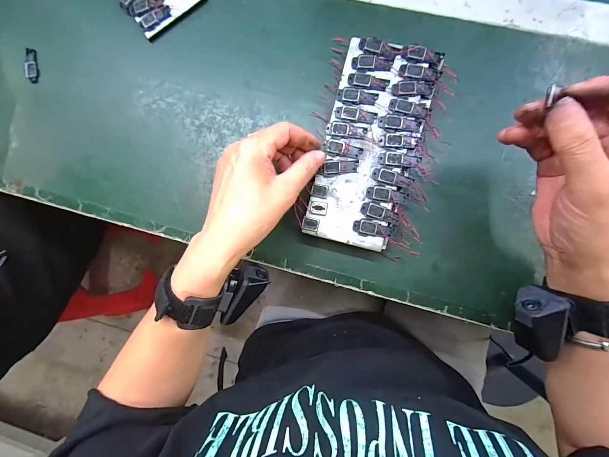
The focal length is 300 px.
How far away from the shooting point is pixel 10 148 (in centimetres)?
36.1

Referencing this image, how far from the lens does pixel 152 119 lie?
0.34 m

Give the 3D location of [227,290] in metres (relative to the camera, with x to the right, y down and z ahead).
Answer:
(-0.074, 0.059, 0.287)

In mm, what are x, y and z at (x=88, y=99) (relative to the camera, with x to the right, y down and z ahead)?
(-254, -151, 352)

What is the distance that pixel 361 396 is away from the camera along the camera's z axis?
10.07 inches

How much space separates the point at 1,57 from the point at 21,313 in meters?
0.43

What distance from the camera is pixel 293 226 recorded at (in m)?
0.32

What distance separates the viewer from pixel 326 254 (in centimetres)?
32.2

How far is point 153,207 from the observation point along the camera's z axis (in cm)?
34.4

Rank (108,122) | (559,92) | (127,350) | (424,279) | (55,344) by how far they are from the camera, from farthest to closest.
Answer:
1. (55,344)
2. (108,122)
3. (424,279)
4. (127,350)
5. (559,92)

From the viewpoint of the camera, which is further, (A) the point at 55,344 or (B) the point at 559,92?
(A) the point at 55,344

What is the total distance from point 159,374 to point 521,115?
352 mm

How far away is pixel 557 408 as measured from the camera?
0.29 meters

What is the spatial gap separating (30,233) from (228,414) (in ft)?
1.56

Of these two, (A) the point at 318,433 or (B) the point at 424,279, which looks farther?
(B) the point at 424,279

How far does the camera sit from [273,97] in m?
0.33

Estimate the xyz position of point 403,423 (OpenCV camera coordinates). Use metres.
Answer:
(0.080, 0.157, 0.242)

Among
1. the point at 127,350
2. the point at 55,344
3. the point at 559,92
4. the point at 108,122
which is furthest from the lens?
the point at 55,344

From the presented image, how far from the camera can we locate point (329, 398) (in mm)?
251

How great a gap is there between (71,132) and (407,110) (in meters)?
0.38

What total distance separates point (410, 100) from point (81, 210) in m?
0.38

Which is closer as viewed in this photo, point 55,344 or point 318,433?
point 318,433

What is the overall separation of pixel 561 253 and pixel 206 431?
0.31 m
